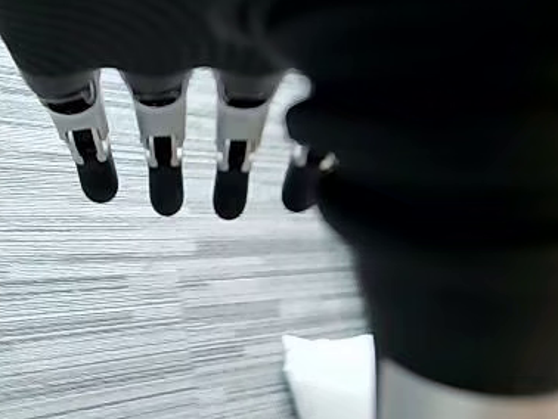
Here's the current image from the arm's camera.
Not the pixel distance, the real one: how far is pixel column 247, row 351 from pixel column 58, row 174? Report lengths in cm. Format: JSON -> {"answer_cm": 40.5}
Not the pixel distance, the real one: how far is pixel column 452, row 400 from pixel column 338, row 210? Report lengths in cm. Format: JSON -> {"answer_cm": 3.0}
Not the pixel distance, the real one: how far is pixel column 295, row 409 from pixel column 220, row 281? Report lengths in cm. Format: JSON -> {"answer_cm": 25.9}
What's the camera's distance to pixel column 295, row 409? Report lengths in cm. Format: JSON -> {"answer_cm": 76.1}
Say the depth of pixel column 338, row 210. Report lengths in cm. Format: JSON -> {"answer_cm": 6.6}
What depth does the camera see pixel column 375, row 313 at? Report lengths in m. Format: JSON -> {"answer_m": 0.068}
